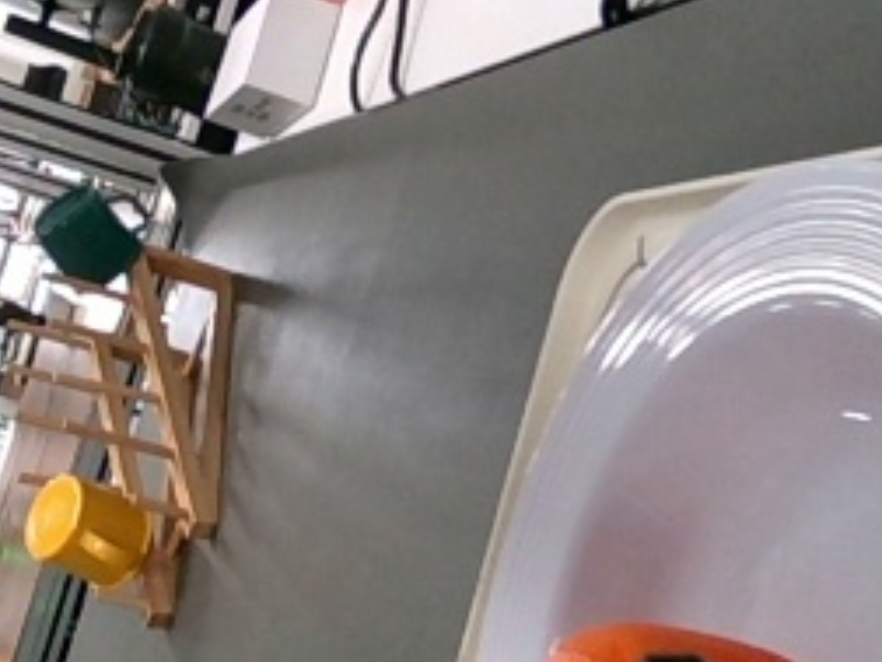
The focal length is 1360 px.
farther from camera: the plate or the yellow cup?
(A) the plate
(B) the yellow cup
B
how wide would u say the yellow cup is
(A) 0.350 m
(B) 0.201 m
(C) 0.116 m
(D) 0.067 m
D
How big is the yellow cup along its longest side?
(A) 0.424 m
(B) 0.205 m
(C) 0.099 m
C
